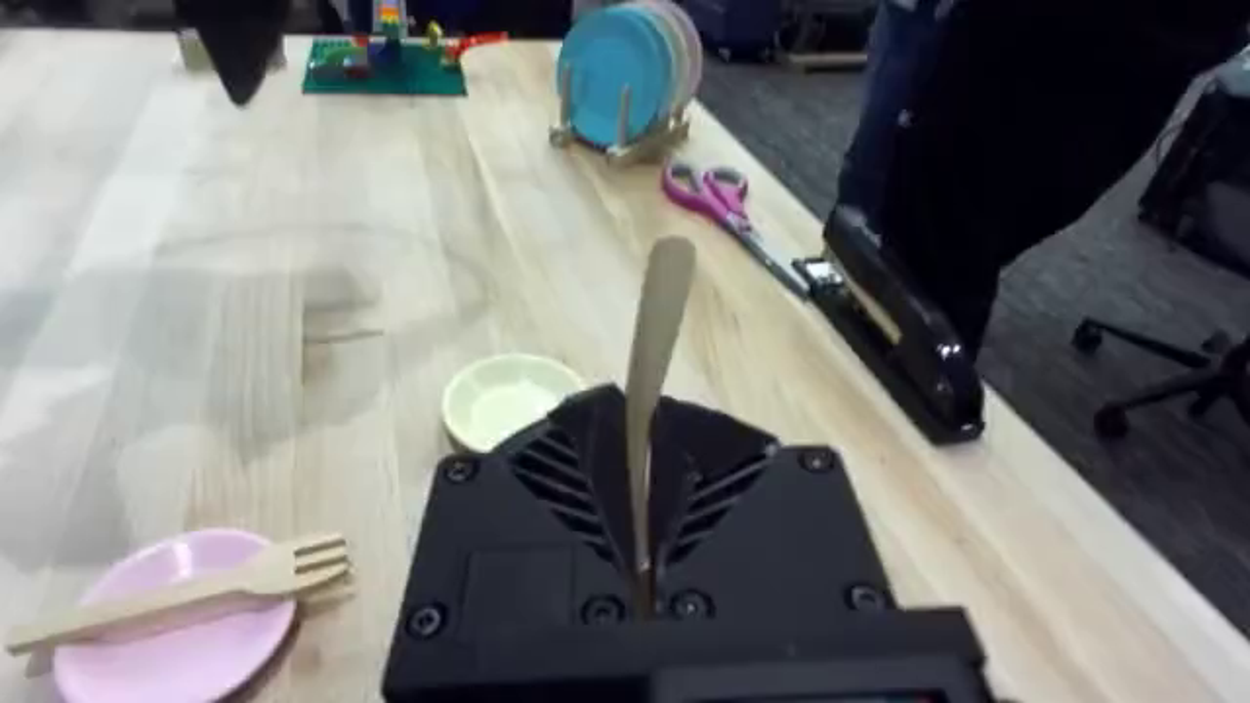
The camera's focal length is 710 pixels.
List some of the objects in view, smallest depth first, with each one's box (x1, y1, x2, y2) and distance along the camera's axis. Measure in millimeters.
pink plate: [53, 529, 295, 703]; 260 mm
wooden fork: [6, 533, 350, 656]; 282 mm
black stapler: [795, 207, 984, 445]; 432 mm
pink scissors: [662, 160, 809, 301]; 605 mm
blue plate: [559, 8, 674, 146]; 632 mm
pink plate: [652, 0, 703, 105]; 657 mm
green lego baseplate: [303, 39, 467, 96]; 779 mm

